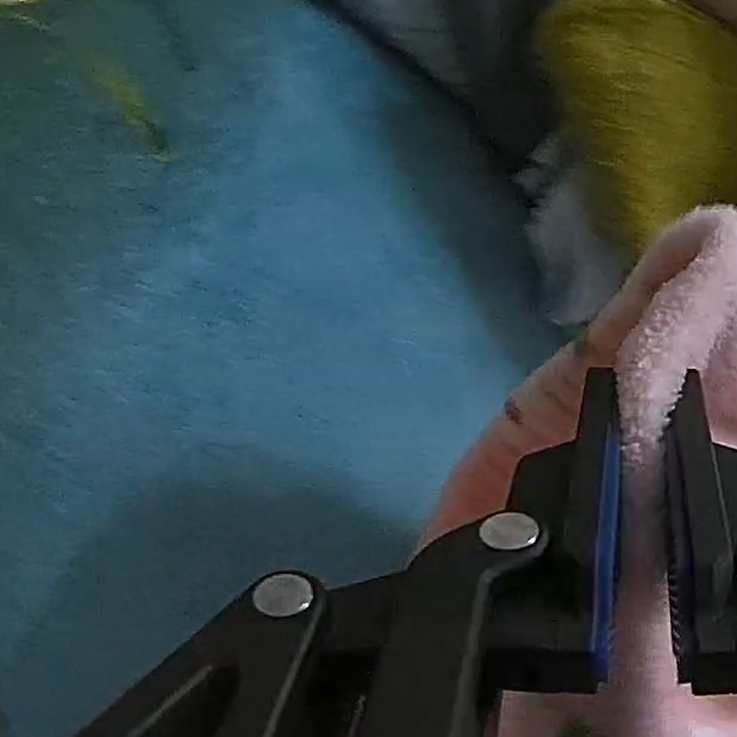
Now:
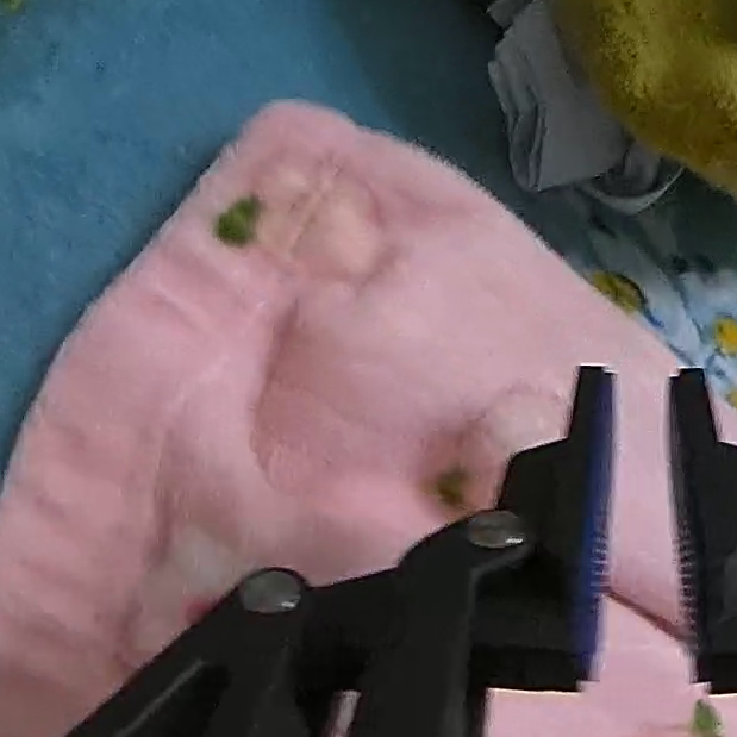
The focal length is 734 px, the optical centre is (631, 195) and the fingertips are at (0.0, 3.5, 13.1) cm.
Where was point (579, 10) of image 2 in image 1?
[606, 194]
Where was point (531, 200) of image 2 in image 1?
[565, 332]
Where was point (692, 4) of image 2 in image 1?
[688, 190]
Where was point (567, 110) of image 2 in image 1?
[596, 265]
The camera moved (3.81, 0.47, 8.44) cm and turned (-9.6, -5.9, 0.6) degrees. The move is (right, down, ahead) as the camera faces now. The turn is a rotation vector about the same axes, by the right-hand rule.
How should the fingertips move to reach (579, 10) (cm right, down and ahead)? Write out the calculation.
Match in image 1: (606, 194)
Lens distortion: small
Without the rotation = (606, 194) rotated by (9.6, 5.9, -0.6) degrees = (681, 69)
Shift in x = 681 − 579 = 102 px
Pixels from centre = 681 − 631 = 50 px
Depth = (focal length × move right − pixels from centre × move ahead) / shift = (734 × 3.81 − 50 × 8.44) / 102 = (2796.54 − 422) / 102 = 2374.54 / 102 = 23.3 cm
Right of the camera = (x − centre x) × depth / focal length = (579 − 631) × 23.3 / 734 = -1.7 cm
Down from the camera = (y − centre y) × depth / focal length = (10 − 195) × 23.3 / 734 = -5.9 cm
From the fingertips = (right, down, depth) − fingertips = (-1.7, -5.9, 23.3) − (0.0, 3.5, 13.1) = (-1.7, -9.4, 10.2) cm
If I closed now, would that point be between the fingertips? no
